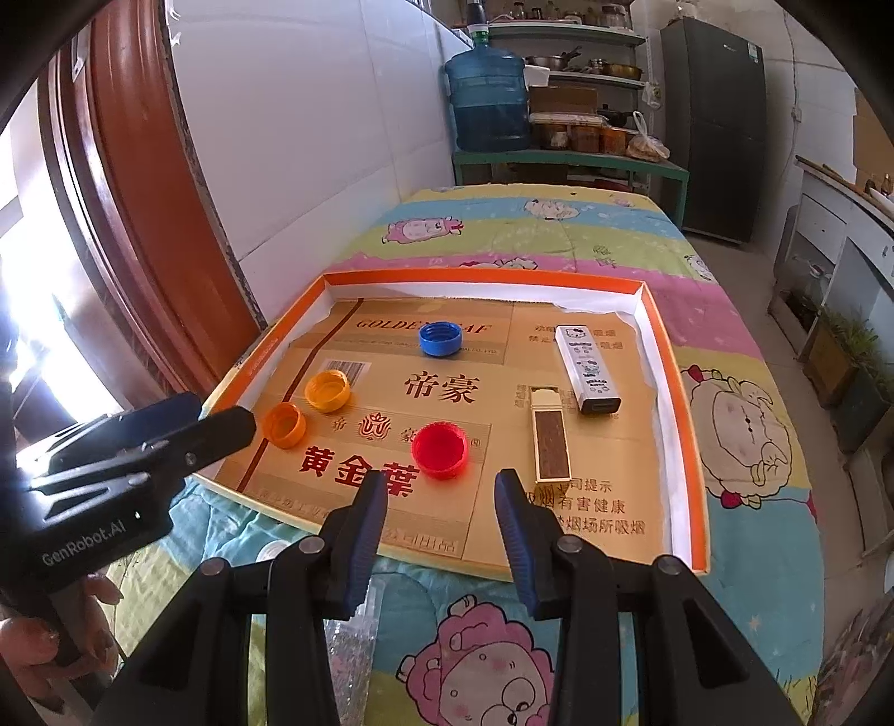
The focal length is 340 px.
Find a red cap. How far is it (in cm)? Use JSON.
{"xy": [439, 449], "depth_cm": 18.9}
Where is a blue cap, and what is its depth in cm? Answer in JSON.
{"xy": [439, 339], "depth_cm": 24.4}
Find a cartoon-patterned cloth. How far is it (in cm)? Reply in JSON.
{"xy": [461, 654], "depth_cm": 11.9}
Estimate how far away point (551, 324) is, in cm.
26.0
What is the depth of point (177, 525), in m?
0.176
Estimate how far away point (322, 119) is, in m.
0.352
